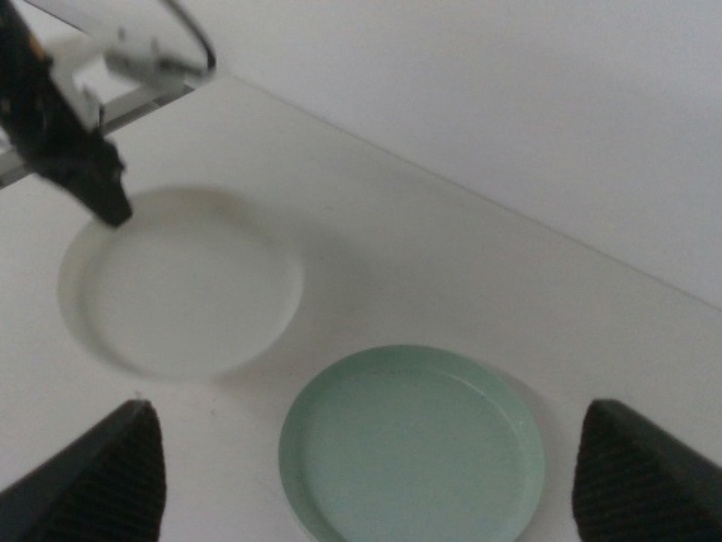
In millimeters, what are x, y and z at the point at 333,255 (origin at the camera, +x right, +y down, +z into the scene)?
(-27, -15, 648)

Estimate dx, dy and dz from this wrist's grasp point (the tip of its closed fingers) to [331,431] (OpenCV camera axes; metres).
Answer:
(-0.024, 0.090, 0.397)

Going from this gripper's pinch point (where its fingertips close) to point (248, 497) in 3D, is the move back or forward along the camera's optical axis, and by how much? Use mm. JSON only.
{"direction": "forward", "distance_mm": 363}

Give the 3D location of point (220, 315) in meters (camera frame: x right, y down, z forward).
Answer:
(-0.123, 0.039, 0.593)

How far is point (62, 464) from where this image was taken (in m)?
0.090

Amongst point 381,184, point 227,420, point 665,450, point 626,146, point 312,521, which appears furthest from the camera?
point 381,184

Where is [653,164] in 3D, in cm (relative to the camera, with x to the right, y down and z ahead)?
(24.7, -9.0, 58.8)

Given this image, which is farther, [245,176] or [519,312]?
[245,176]

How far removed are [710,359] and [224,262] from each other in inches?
16.73

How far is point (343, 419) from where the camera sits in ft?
1.715

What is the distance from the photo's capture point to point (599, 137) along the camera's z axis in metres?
0.610

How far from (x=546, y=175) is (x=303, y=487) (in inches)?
15.06

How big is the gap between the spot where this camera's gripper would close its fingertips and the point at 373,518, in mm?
376

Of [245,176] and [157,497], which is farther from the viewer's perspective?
[245,176]

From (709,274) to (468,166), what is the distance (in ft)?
0.832

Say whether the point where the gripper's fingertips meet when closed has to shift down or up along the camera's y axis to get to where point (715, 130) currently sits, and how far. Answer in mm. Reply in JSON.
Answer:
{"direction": "up", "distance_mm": 140}

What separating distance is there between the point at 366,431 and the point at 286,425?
2.40 inches

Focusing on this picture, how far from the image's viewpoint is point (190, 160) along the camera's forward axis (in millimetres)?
752

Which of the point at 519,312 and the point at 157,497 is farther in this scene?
the point at 519,312

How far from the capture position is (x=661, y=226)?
0.617m

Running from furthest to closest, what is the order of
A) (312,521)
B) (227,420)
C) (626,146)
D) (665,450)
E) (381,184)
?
(381,184) → (626,146) → (227,420) → (312,521) → (665,450)

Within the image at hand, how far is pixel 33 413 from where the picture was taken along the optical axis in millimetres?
526

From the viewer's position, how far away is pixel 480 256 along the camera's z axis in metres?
0.647

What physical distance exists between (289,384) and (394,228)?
20.7 cm

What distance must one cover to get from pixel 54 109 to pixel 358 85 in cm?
40.8

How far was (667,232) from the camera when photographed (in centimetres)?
61.6

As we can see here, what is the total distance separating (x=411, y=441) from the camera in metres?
0.509
